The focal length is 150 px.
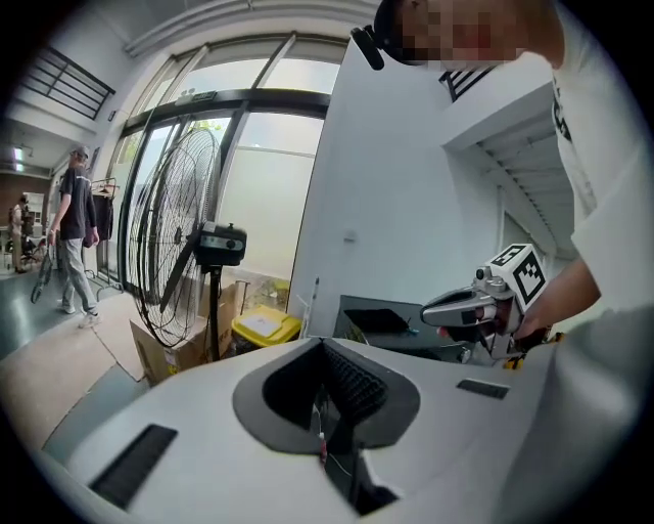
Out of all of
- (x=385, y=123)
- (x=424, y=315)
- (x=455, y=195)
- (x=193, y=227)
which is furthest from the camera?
(x=455, y=195)

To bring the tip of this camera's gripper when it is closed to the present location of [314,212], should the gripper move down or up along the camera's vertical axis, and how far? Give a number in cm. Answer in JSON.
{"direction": "up", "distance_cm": 40.3}

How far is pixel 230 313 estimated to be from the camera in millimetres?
1072

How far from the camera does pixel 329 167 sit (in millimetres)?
1032

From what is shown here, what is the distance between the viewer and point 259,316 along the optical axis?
0.951 metres

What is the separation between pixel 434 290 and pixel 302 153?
5.870 ft

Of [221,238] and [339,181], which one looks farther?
[339,181]

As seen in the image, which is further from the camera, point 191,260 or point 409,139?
point 409,139

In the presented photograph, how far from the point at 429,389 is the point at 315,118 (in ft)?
6.414

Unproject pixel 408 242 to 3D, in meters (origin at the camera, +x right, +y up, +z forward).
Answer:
(0.663, 0.162, 1.170)

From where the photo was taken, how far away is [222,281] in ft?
3.395

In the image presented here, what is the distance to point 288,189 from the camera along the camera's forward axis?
1.317 meters

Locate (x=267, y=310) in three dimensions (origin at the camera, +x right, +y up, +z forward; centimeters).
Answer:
(-43.1, -35.5, 106.8)

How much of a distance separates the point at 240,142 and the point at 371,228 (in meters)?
1.525

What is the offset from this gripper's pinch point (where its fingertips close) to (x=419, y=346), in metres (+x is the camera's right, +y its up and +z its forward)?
(0.307, -0.232, 0.332)

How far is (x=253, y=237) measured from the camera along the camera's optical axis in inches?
52.47

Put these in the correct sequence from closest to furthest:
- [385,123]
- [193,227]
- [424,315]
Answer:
[424,315] → [193,227] → [385,123]

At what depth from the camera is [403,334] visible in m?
0.514

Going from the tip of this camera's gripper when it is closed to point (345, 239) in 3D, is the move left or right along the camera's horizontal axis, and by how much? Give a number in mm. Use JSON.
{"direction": "right", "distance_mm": 133}

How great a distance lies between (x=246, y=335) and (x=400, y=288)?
1.162 meters

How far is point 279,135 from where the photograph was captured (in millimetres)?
1252

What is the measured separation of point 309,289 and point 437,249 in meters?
1.171

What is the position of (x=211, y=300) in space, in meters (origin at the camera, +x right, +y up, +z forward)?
(-0.474, -0.158, 0.545)

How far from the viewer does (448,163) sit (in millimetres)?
1133

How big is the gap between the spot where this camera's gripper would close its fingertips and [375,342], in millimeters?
414

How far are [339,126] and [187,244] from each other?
1.298m

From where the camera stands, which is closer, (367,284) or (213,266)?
(213,266)
